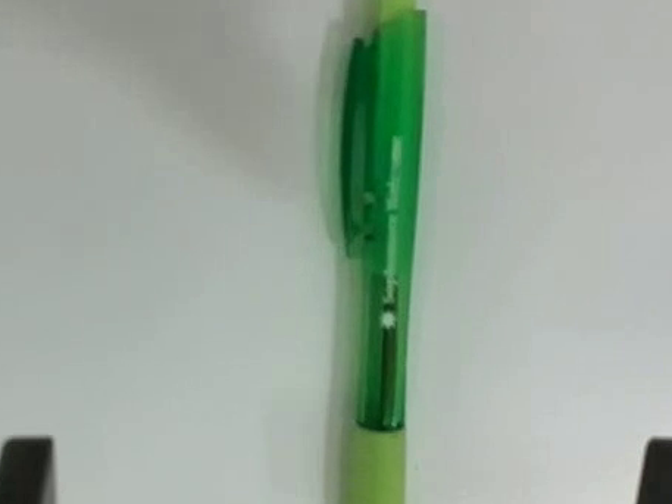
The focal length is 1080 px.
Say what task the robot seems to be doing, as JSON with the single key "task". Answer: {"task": "pick up the pen"}
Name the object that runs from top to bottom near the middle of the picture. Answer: A green pen
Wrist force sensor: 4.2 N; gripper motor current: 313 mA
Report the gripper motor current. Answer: 313 mA
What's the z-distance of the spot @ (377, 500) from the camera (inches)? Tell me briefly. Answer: Close to 8.9 inches.
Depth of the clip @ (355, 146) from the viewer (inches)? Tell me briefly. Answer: About 8.2 inches.
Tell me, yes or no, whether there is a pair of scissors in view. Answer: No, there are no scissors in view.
